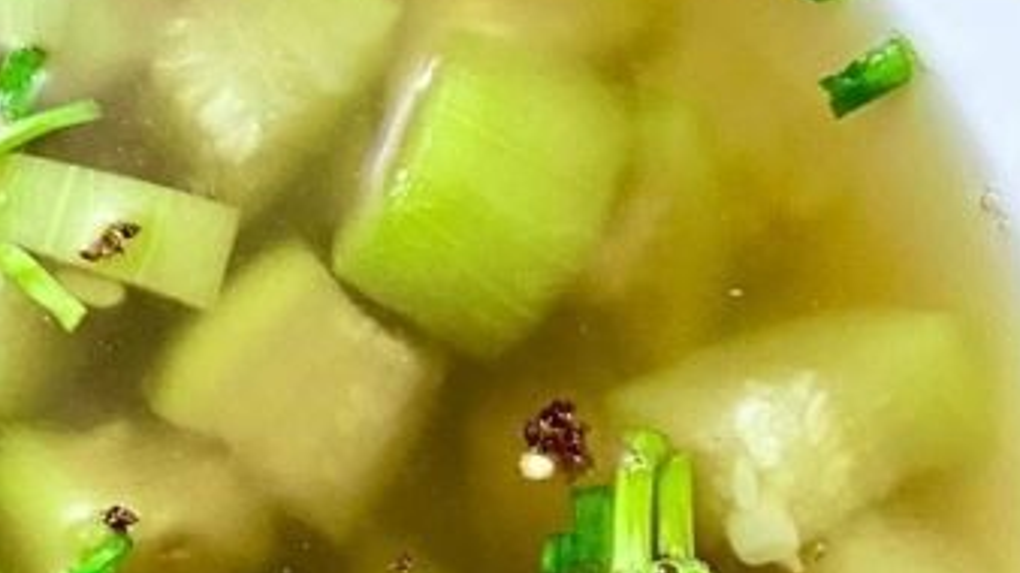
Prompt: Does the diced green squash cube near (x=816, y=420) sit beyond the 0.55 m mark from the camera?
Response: No.

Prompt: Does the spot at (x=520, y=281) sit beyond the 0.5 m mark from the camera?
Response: No.

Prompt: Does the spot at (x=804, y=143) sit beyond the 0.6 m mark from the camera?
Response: No.

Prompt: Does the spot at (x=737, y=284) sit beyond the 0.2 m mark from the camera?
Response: Yes.

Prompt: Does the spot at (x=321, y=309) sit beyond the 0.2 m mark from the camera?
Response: Yes.

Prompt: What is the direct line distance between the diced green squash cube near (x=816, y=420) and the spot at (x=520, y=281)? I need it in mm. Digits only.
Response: 30

